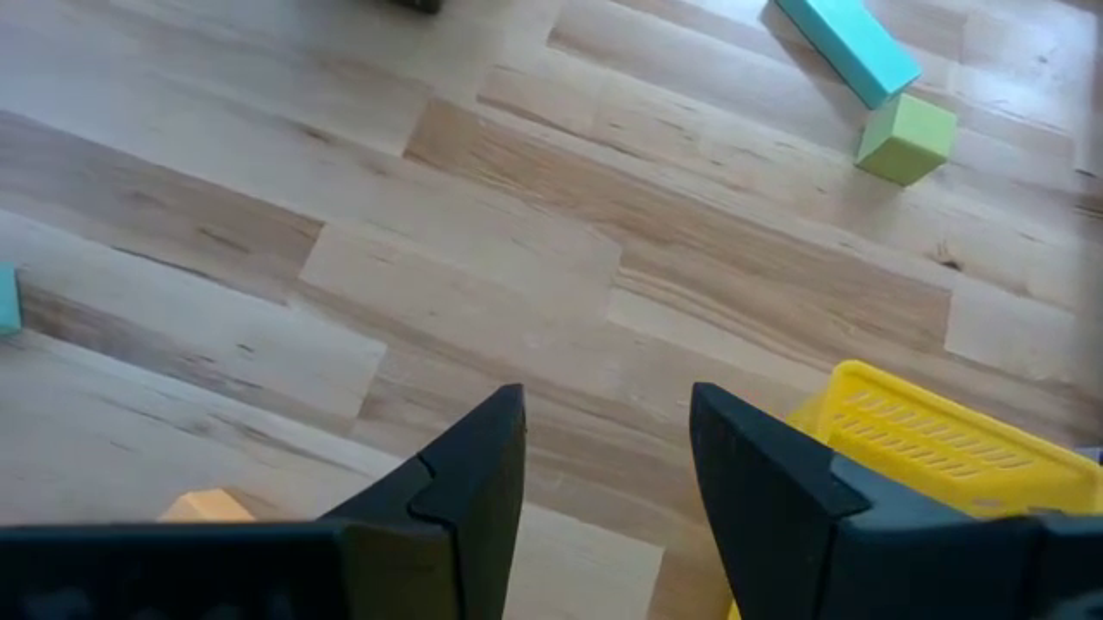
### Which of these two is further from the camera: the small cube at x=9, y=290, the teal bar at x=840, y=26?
That would be the teal bar.

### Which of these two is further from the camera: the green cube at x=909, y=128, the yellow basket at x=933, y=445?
That would be the green cube.

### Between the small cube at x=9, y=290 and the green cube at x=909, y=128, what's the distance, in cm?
My estimate is 41.9 centimetres.

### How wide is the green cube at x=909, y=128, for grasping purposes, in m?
I'd estimate 0.042 metres.

